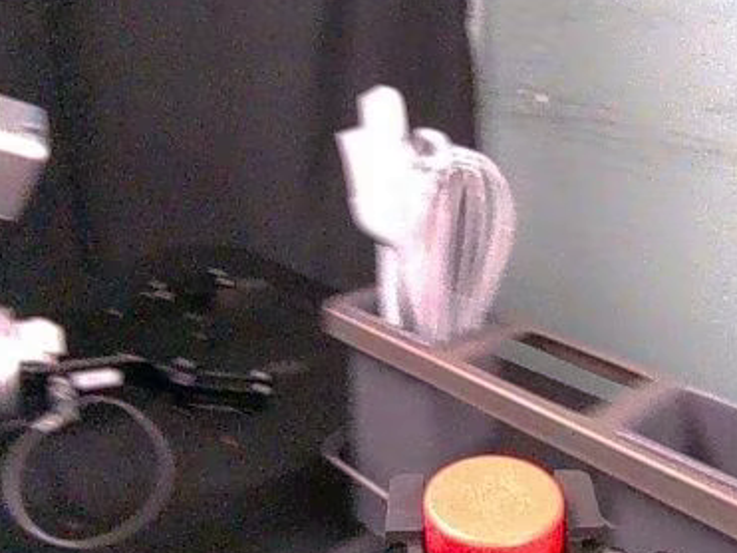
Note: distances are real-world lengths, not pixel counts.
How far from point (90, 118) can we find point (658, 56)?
23.93 inches

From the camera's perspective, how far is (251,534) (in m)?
0.476

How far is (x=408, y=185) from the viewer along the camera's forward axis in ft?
1.156

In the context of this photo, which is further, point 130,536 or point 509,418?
point 130,536

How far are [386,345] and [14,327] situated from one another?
20.8 centimetres

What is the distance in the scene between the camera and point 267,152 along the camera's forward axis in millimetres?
938

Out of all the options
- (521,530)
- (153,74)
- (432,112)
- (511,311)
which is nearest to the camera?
(521,530)

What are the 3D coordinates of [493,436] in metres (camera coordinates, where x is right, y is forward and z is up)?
(0.061, 0.382, -0.077)

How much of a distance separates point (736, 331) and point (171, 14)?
2.295 feet

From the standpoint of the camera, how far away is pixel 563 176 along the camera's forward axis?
0.939 metres

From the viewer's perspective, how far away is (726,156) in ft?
2.560

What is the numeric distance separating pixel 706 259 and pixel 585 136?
0.654ft

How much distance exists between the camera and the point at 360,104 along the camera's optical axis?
3.163 ft

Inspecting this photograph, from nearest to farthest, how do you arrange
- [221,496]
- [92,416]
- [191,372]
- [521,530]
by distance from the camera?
[521,530], [191,372], [221,496], [92,416]

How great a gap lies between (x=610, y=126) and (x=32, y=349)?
2.196ft

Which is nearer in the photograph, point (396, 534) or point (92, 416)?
point (396, 534)

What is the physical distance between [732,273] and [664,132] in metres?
0.169

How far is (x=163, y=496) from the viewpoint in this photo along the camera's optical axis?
0.508m

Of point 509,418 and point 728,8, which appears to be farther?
point 728,8

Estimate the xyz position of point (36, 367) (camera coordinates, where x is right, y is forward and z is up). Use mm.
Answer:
(-170, 423, -46)

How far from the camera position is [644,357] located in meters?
0.924

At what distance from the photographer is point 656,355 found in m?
0.912

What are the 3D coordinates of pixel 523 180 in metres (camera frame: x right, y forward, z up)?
(0.199, 0.987, 0.124)
